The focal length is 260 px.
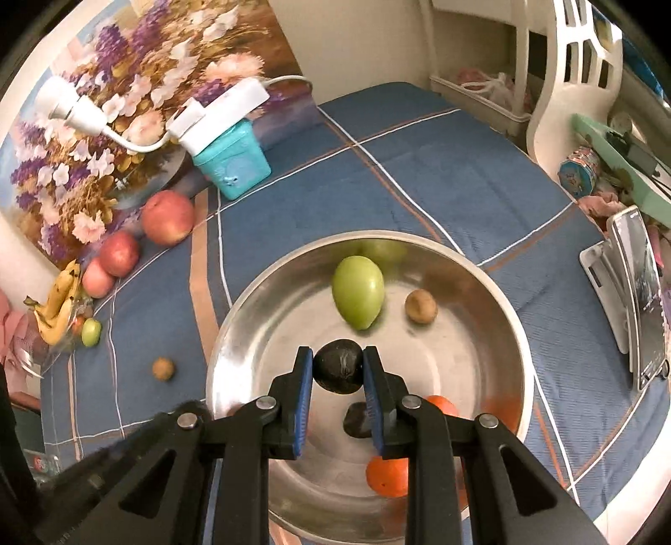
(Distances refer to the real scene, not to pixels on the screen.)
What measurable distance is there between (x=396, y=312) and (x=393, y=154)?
19.1 centimetres

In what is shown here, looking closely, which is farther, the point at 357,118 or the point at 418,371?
the point at 357,118

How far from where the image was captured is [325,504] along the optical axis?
13.8 cm

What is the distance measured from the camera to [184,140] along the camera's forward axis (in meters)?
0.216

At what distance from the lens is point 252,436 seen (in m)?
0.062

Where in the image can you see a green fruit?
(91, 332)

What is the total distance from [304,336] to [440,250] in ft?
0.408

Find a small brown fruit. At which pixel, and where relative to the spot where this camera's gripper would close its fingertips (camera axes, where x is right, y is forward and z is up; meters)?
(420, 307), offset (0.058, 0.040, 0.023)

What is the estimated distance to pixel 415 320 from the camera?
0.175 metres

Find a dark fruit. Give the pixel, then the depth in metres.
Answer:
(357, 421), 0.150 metres

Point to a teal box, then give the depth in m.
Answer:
(233,161), 0.264 m

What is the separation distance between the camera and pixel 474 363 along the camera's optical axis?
159 millimetres

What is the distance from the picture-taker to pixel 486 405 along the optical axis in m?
0.143

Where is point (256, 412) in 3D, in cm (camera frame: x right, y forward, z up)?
(-2.5, 7.2, -4.0)

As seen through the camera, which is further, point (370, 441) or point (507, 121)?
point (507, 121)

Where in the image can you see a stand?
(640, 302)

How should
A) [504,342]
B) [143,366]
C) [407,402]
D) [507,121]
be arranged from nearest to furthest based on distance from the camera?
1. [407,402]
2. [504,342]
3. [143,366]
4. [507,121]

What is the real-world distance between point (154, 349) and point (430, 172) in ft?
1.209

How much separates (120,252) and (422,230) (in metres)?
0.410

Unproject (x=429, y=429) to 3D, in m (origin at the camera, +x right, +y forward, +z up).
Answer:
(0.028, 0.064, -0.042)

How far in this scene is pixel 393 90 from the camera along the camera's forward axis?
349mm

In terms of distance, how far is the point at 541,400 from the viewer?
0.432 feet
